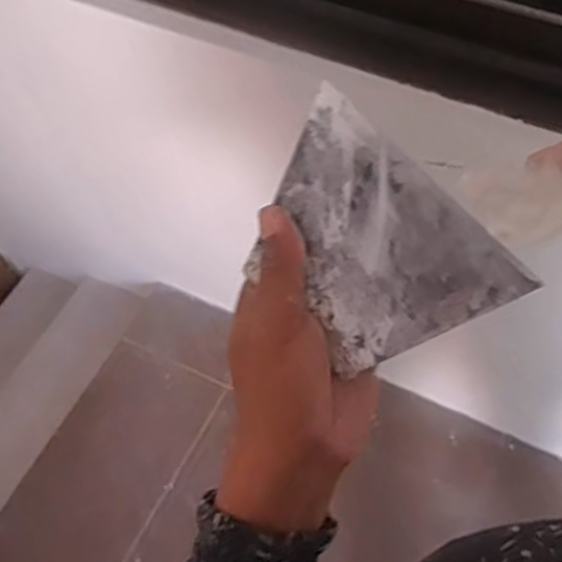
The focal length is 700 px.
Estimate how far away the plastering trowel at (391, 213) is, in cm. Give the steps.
Edge pixels: (323, 83), (539, 289)
Real size ~ 15.0 cm
Apparent size = sqrt((539 - 323)**2 + (289 - 83)**2) = 298 px
Depth = focal length * real size / apparent size = 700 * 15.0 / 298 = 35.2 cm
